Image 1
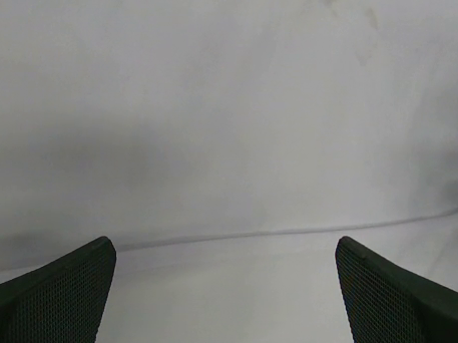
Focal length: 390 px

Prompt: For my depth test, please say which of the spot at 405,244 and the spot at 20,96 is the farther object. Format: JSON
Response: {"answer": "spot at 405,244"}

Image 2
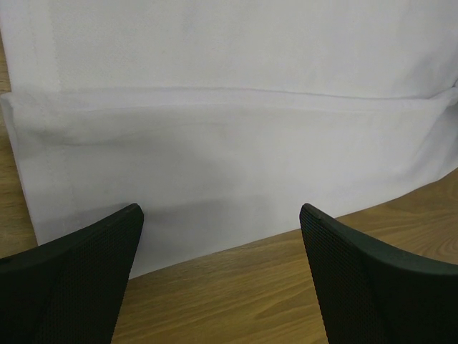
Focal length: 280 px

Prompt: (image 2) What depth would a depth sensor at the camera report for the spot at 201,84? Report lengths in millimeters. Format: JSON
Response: {"answer_mm": 163}

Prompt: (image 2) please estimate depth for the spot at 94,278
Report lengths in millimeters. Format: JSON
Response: {"answer_mm": 100}

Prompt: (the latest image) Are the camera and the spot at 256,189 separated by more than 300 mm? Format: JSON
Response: {"answer": false}

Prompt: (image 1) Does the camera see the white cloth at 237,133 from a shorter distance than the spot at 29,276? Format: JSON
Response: {"answer": false}

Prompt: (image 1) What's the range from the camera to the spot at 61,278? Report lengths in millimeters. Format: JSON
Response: {"answer_mm": 106}

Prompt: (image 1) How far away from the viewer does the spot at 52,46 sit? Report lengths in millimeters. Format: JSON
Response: {"answer_mm": 167}

